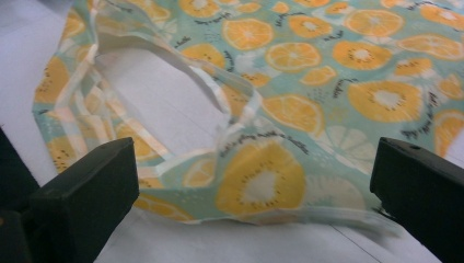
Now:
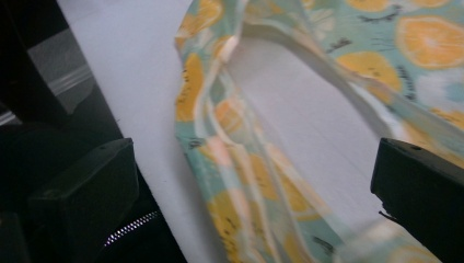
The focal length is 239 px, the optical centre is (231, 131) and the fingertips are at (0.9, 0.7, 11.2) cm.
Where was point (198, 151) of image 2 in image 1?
[45, 115]
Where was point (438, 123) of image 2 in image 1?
[241, 81]
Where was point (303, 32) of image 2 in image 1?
[159, 37]
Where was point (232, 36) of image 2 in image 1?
[94, 44]
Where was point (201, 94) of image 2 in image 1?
[68, 88]
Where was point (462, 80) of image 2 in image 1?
[264, 54]
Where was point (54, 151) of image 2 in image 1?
out of view
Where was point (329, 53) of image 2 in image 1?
[176, 48]
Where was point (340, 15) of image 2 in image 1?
[182, 22]
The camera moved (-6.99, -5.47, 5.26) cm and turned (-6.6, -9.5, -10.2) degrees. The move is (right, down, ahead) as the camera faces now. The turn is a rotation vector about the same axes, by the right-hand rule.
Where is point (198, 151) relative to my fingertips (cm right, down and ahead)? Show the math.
Same point in image 1: (45, 115)
Lens distortion: small
With the camera's turn undone = (45, 115) rotated by (6.6, 9.5, 10.2) degrees = (106, 63)
Parallax in x = 106 - 198 = -92 px
Pixels from centre = 106 - 231 = -125 px
Depth = (focal length * move right - pixels from centre * move ahead) / parallax = (239 * (-6.99) - (-125) * 5.26) / (-92) = (-1670.61 - (-657.5)) / (-92) = -1013.11 / (-92) = 11.0 cm
Right of the camera = (x - centre x) * depth / focal length = (198 - 231) * 11.0 / 239 = -1.5 cm
Down from the camera = (y - centre y) * depth / focal length = (151 - 131) * 11.0 / 239 = 0.9 cm
From the fingertips = (right, down, depth) - fingertips = (-1.5, 0.9, 11.0) - (0.9, 0.7, 11.2) = (-2.4, 0.2, -0.2) cm
Between the fingers? maybe
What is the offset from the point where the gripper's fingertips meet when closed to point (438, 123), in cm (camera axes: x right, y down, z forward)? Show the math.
Same point in image 1: (241, 81)
Lens distortion: small
With the camera's turn undone = (241, 81) rotated by (6.6, 9.5, 10.2) degrees = (294, 56)
Parallax in x = 294 - 438 = -144 px
Pixels from centre = 294 - 231 = 63 px
Depth = (focal length * move right - pixels from centre * move ahead) / parallax = (239 * (-6.99) - 63 * 5.26) / (-144) = (-1670.61 - 331.38) / (-144) = -2001.99 / (-144) = 13.9 cm
Right of the camera ~ 12.2 cm
Down from the camera ~ -0.5 cm
From the fingertips = (right, down, depth) - fingertips = (12.2, -0.5, 13.9) - (0.9, 0.7, 11.2) = (11.3, -1.2, 2.7) cm
Between the fingers? no
